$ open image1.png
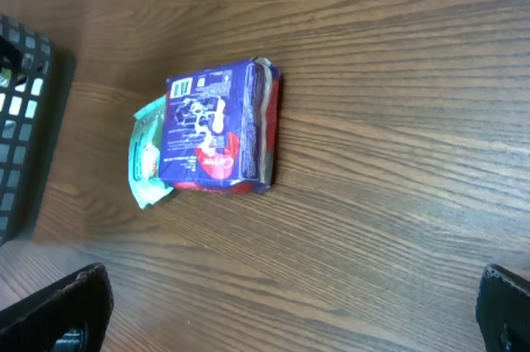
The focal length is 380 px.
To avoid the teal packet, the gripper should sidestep right.
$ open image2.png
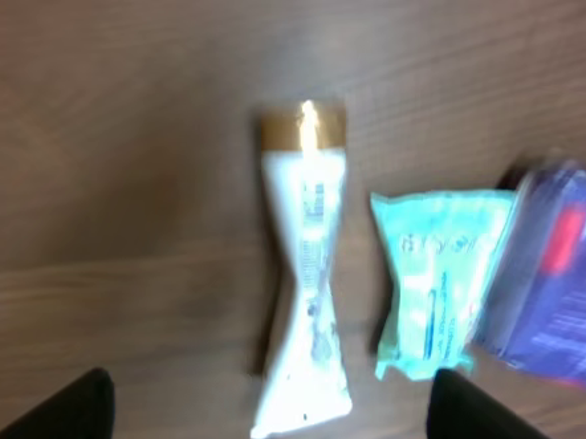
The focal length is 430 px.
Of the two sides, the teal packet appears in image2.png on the right.
